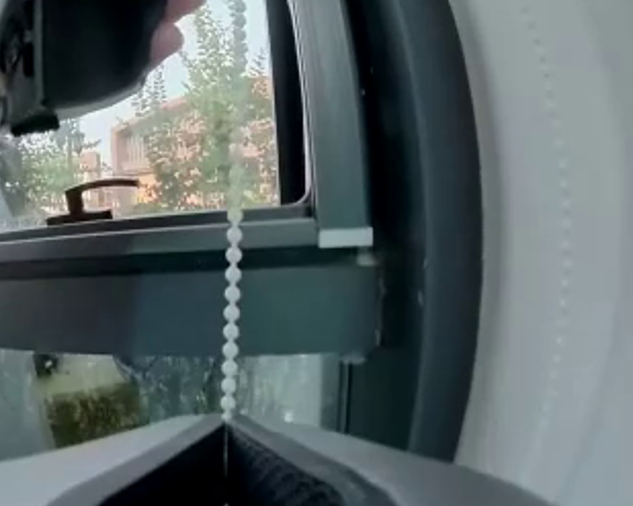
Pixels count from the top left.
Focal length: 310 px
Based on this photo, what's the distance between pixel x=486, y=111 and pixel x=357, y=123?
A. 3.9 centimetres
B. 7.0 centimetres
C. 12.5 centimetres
B.

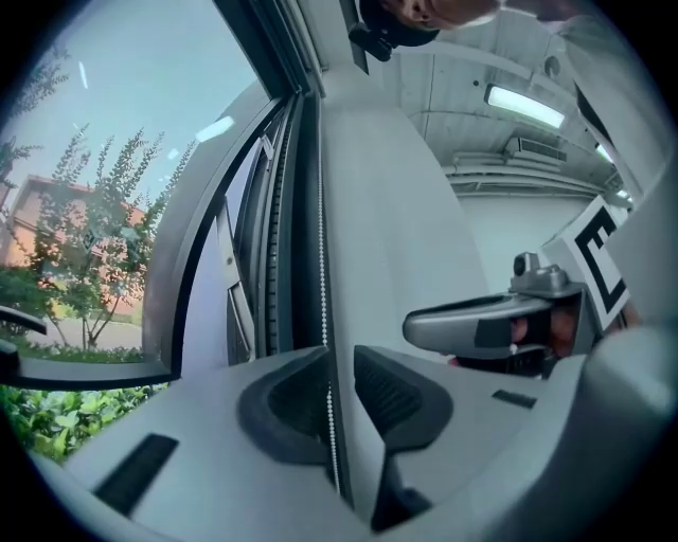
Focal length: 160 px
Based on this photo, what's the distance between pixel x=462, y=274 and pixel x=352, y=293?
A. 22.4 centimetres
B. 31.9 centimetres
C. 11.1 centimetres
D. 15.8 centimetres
D.

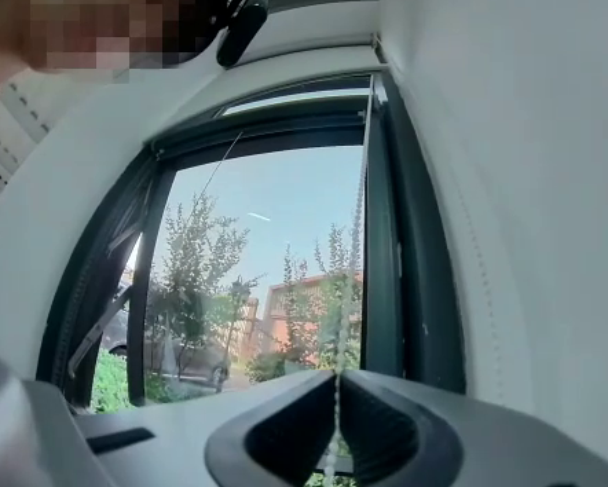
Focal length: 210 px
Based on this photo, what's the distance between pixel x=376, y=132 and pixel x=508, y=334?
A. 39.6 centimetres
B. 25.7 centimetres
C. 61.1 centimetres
A.

